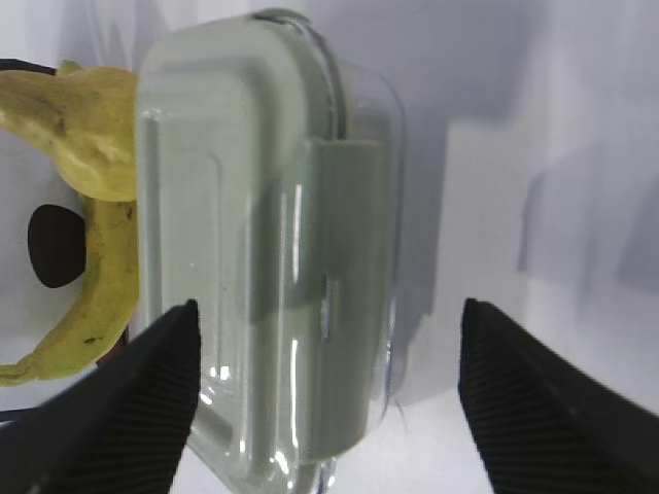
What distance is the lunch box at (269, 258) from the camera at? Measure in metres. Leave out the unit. 0.131
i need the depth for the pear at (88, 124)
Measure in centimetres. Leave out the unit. 24.6
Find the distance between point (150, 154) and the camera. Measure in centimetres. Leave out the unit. 17.2
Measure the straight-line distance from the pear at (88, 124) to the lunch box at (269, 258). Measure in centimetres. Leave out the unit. 16.3
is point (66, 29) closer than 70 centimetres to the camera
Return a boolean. True
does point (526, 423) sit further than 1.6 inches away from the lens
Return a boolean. True
